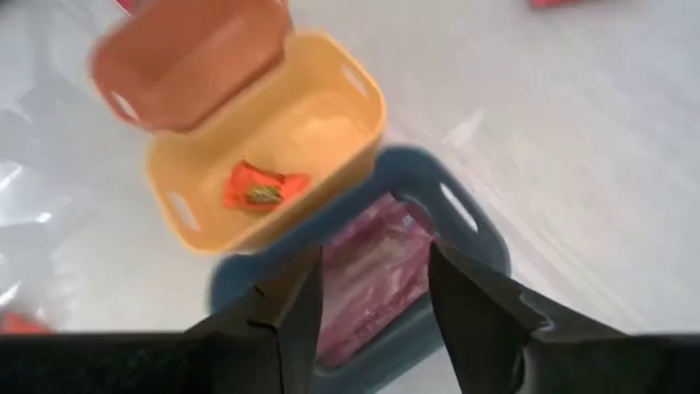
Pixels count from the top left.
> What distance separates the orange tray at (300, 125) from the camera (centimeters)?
I'd estimate 28.9 cm.
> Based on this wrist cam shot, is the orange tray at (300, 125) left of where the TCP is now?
Yes.
